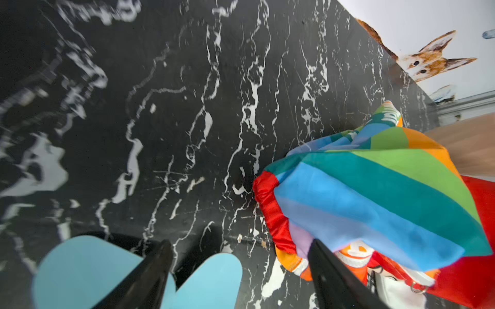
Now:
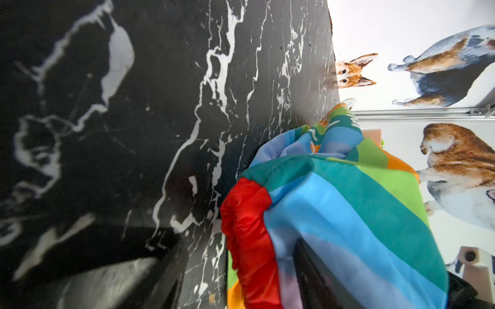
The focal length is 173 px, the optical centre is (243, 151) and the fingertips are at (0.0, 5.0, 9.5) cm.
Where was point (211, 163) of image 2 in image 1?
[251, 161]
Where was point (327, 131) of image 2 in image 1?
[361, 130]
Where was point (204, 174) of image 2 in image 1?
[248, 167]
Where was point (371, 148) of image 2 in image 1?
[390, 135]
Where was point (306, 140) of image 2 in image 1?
[341, 142]
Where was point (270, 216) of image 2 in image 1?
[277, 189]
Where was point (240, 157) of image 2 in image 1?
[273, 158]
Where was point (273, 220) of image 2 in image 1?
[279, 192]
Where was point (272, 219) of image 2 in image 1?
[278, 191]
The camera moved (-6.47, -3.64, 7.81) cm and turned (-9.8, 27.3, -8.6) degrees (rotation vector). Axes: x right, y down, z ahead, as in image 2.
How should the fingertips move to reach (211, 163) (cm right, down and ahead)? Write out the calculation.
Match in image 1: (251, 161)
Lens distortion: small
Without the rotation = (251, 161) rotated by (9.8, -27.3, 8.6) degrees = (164, 125)
Parallax in x = 164 - 211 = -47 px
Pixels from centre = 164 - 243 = -79 px
Depth = (focal length * move right - pixels from centre * move ahead) / parallax = (173 * (-6.47) - (-79) * 7.81) / (-47) = (-1119.31 - (-616.99)) / (-47) = -502.32 / (-47) = 10.7 cm
Right of the camera = (x - centre x) * depth / focal length = (211 - 243) * 10.7 / 173 = -2.0 cm
Down from the camera = (y - centre y) * depth / focal length = (163 - 151) * 10.7 / 173 = 0.7 cm
Offset = (right, down, depth) - fingertips = (-2.0, 0.7, 10.7) - (0.0, 5.0, 9.5) = (-2.0, -4.3, 1.2) cm
Would closing now pinch that exact spot? no
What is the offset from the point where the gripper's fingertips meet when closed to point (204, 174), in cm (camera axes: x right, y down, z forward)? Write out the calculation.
Match in image 1: (248, 167)
Lens distortion: small
Without the rotation = (248, 167) rotated by (9.8, -27.3, 8.6) degrees = (160, 131)
Parallax in x = 160 - 204 = -44 px
Pixels from centre = 160 - 243 = -83 px
Depth = (focal length * move right - pixels from centre * move ahead) / parallax = (173 * (-6.47) - (-83) * 7.81) / (-44) = (-1119.31 - (-648.23)) / (-44) = -471.08 / (-44) = 10.7 cm
Right of the camera = (x - centre x) * depth / focal length = (204 - 243) * 10.7 / 173 = -2.4 cm
Down from the camera = (y - centre y) * depth / focal length = (174 - 151) * 10.7 / 173 = 1.4 cm
Offset = (right, down, depth) - fingertips = (-2.4, 1.4, 10.7) - (0.0, 5.0, 9.5) = (-2.4, -3.6, 1.2) cm
Would closing now pinch that exact spot? no
